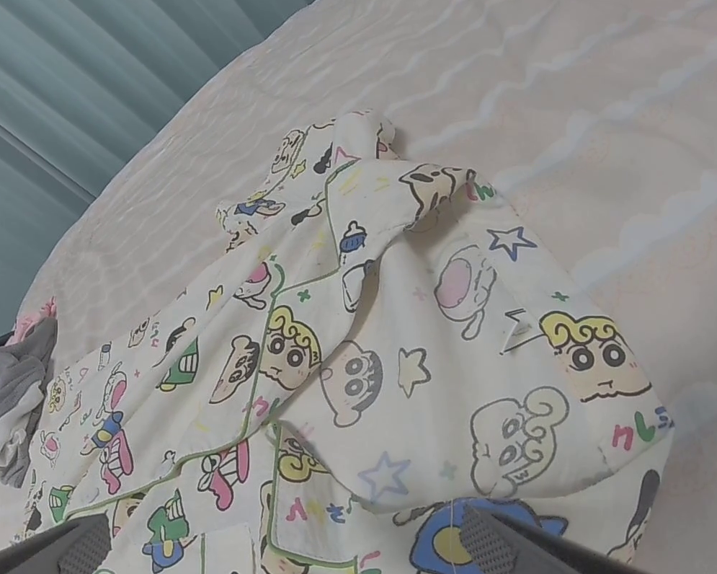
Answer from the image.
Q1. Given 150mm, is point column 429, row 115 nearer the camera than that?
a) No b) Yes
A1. a

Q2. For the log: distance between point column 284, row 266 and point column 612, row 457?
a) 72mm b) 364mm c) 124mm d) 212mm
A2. d

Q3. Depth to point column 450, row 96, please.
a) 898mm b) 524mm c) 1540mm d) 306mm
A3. d

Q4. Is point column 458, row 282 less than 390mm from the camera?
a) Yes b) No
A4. a

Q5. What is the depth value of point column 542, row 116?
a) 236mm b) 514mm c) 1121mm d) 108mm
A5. a

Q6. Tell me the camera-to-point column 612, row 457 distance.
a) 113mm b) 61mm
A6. a

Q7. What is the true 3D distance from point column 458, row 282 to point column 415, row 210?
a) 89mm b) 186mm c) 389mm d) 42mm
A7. d

